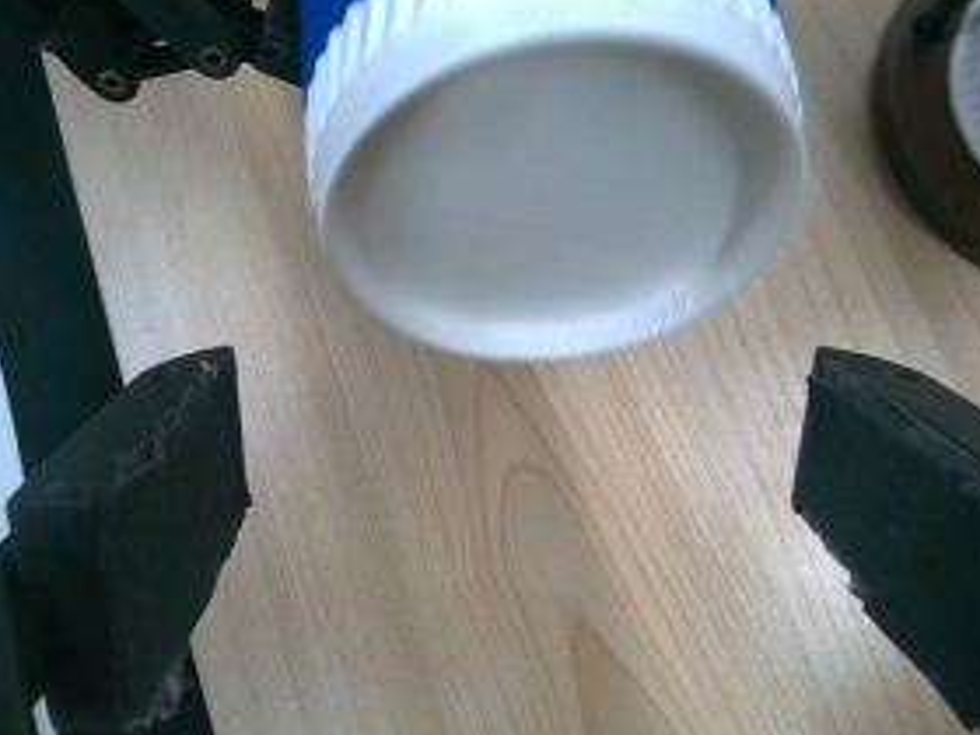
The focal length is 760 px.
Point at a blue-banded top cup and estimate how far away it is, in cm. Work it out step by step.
Position in the image: (554, 145)
Opposite edges: (309, 143), (803, 143)
Size in pixels = 803 - 309 = 494 px
True size ≈ 5.5 cm
Distance from the camera = focal length · true size / size in pixels = 760 · 5.5 / 494 = 8.5 cm
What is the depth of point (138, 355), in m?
0.223
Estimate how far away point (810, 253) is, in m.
0.202
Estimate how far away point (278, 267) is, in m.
0.221
